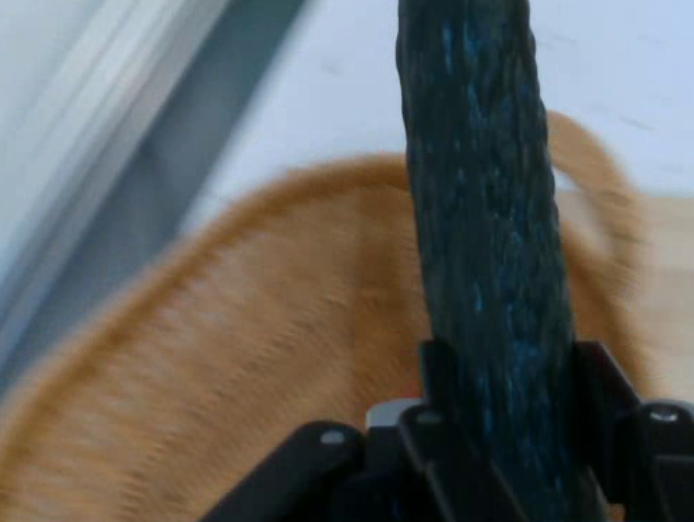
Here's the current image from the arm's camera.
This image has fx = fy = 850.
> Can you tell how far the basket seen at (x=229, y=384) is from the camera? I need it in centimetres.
46.8 centimetres
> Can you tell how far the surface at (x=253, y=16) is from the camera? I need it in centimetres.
81.6 centimetres
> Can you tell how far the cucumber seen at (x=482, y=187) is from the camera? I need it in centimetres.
16.3 centimetres
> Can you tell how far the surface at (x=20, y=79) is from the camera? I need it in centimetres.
65.5 centimetres
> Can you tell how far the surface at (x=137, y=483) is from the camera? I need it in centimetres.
45.3 centimetres
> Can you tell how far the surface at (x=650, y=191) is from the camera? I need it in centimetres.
51.7 centimetres
